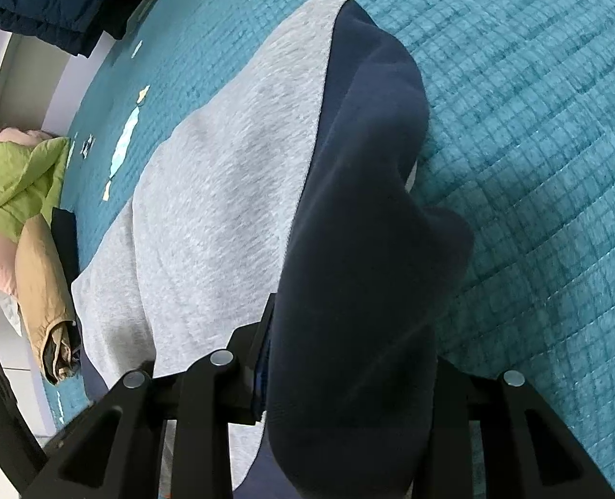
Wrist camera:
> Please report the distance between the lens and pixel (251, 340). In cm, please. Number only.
9.8
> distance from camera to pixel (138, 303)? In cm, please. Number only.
23.9
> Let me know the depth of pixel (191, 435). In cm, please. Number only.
5.5
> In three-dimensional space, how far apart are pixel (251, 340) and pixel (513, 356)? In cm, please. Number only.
12.1
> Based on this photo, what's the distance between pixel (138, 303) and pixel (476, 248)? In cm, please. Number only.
26.8
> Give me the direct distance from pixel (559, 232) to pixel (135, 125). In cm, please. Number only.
49.1
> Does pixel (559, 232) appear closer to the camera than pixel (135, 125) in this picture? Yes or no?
Yes.
